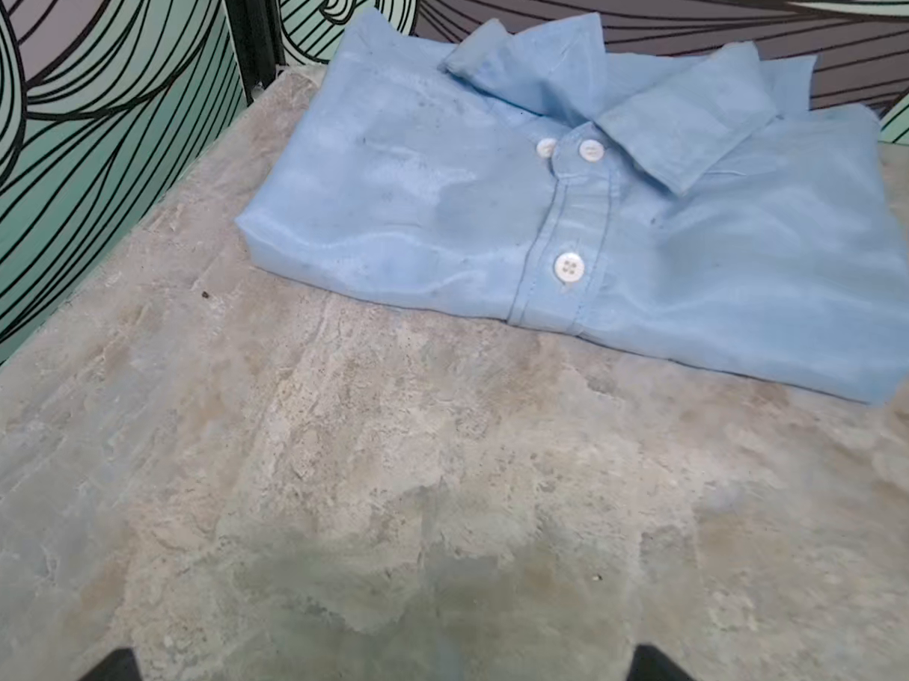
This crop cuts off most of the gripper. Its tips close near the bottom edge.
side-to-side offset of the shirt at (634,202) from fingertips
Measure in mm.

For the shirt at (634,202): 117 mm right.

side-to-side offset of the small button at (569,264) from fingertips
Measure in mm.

For the small button at (569,264): 77 mm right.

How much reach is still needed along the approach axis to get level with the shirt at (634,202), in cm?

17.2 cm from the fingertips.

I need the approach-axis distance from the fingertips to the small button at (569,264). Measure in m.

0.136 m more.

